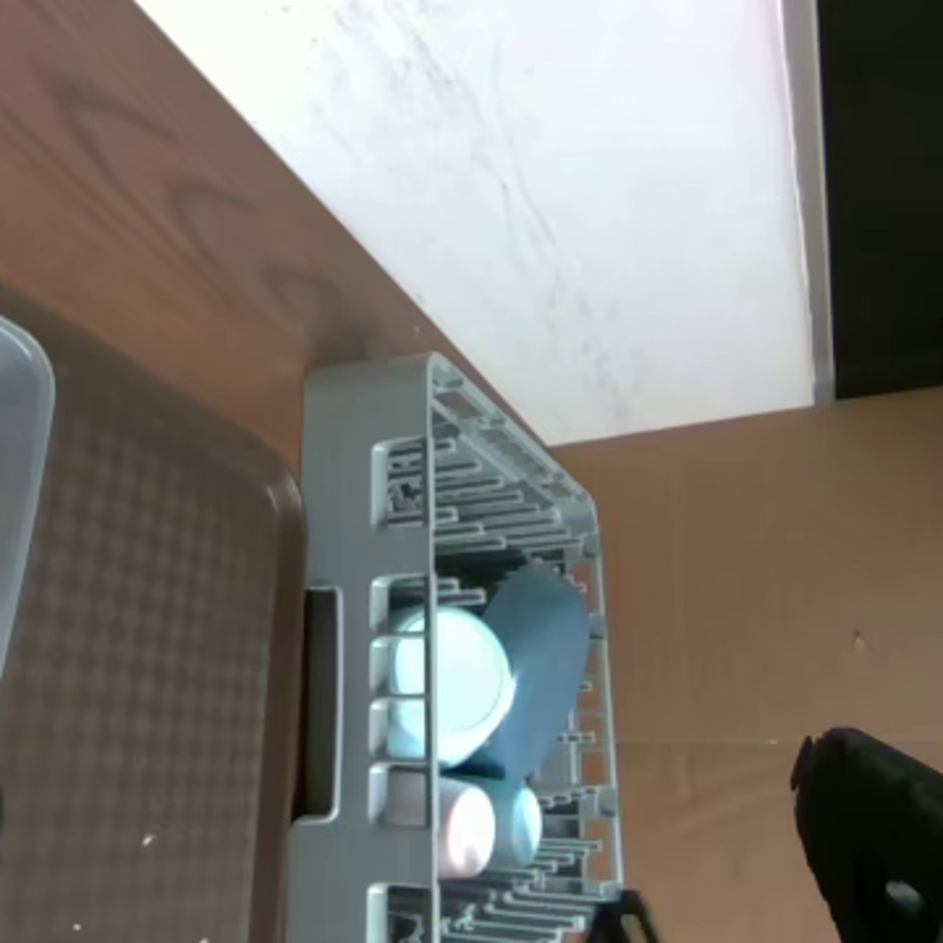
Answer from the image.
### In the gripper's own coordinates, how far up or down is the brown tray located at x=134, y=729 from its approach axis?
It's 23.8 cm down.

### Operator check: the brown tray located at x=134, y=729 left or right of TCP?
I'm going with left.

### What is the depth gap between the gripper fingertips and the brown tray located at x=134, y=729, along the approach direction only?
26.2 cm more.

